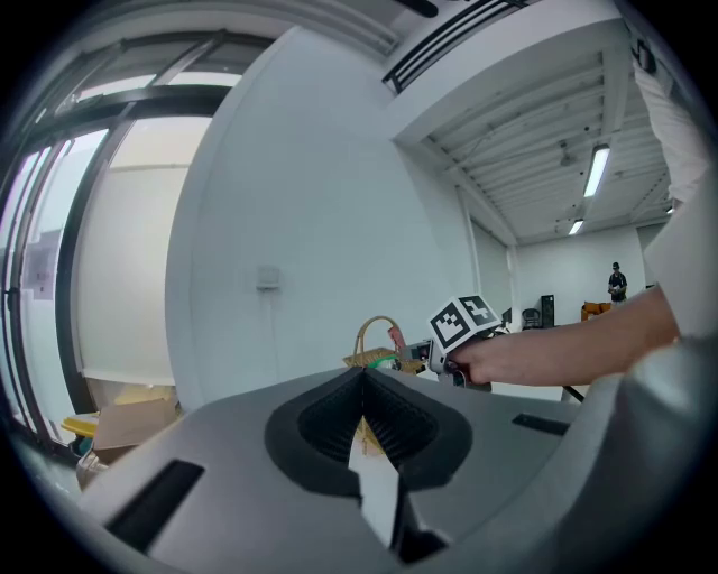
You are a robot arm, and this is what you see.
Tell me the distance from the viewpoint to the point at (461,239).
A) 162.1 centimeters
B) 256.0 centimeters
A
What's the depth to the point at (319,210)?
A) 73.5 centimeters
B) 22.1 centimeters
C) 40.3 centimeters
A
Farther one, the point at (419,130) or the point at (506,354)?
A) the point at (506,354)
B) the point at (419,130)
B
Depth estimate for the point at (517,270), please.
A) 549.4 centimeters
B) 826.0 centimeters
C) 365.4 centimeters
C
